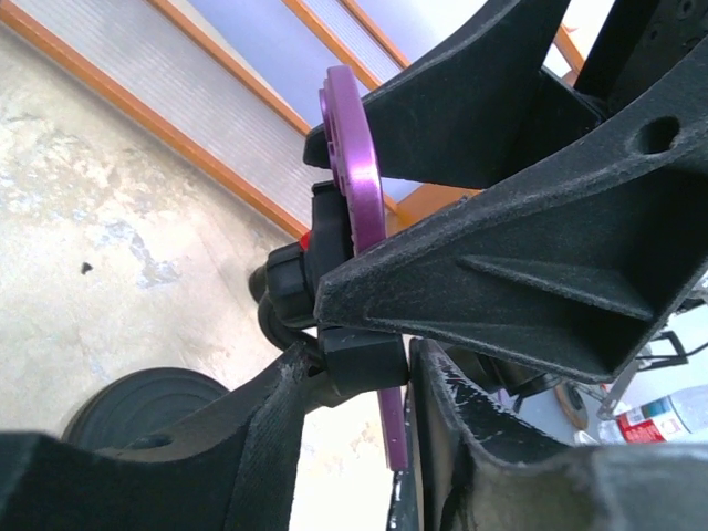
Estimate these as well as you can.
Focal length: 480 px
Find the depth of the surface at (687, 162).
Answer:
The depth is 9.0 centimeters.
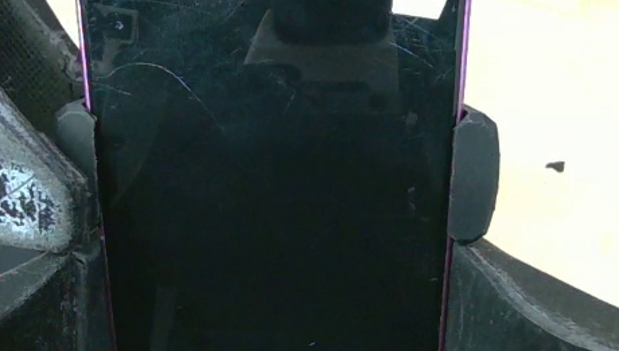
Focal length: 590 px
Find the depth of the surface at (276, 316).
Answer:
The depth is 11.9 centimeters.
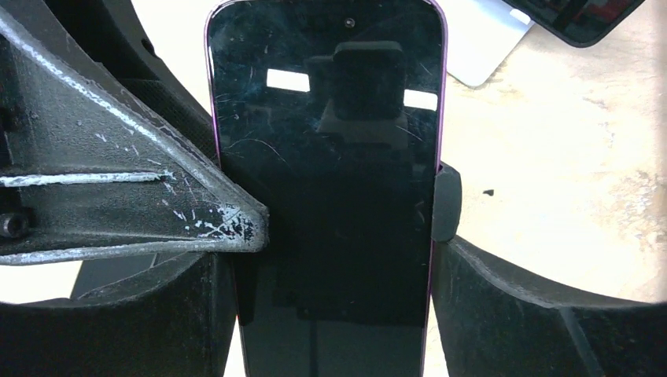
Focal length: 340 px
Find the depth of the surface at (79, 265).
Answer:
The depth is 32.0 centimeters.
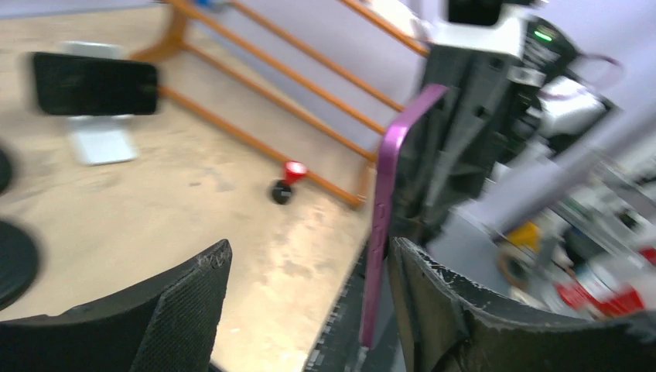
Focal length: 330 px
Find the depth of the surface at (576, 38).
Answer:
The depth is 59.6 centimeters.
